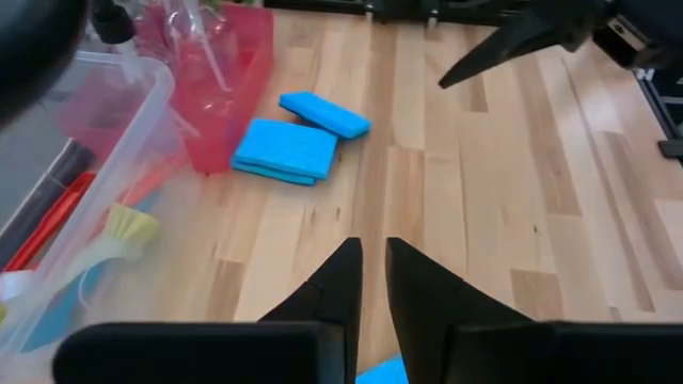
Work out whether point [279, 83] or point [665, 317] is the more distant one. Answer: point [279, 83]
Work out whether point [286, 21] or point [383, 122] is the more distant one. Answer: point [286, 21]
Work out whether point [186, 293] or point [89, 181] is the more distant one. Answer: point [89, 181]
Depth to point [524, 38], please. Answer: about 18.9 centimetres
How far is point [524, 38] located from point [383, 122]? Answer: about 27.4 centimetres
